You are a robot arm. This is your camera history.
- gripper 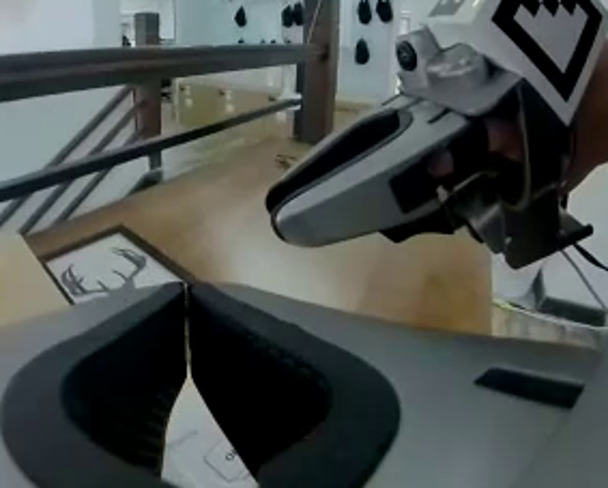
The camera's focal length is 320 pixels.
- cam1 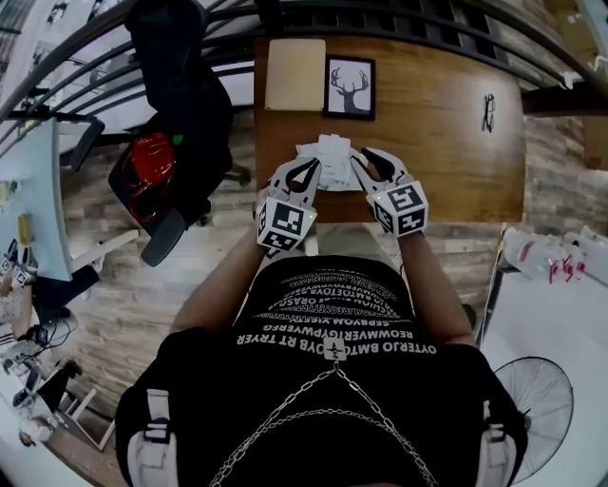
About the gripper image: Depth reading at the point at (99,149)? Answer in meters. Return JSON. {"answer_m": 1.85}
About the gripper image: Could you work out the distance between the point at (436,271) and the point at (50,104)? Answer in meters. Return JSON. {"answer_m": 2.17}
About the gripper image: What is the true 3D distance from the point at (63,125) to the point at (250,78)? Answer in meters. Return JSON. {"answer_m": 2.47}
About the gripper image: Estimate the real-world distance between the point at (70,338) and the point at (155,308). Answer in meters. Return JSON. {"answer_m": 0.03}
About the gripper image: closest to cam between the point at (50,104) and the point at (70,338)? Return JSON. {"answer": "point at (70,338)"}
